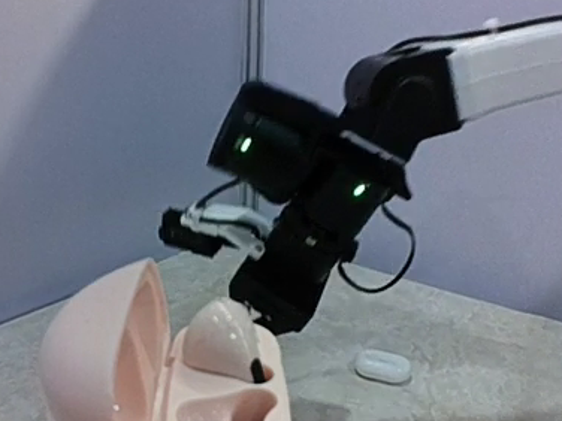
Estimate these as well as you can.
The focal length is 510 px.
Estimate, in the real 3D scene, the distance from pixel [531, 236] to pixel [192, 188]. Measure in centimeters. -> The distance is about 59.3cm.
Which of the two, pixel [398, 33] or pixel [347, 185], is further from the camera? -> Pixel [398, 33], it's more distant.
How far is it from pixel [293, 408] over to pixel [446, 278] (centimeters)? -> I'd say 45.4cm.
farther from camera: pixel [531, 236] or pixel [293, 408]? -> Pixel [531, 236] is further.
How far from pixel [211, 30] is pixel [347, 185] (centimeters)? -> Straight line: 63.3cm.
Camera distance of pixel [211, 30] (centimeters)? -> 87.3cm, roughly.
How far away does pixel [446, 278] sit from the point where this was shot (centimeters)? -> Pixel [446, 278] sits about 86.0cm away.
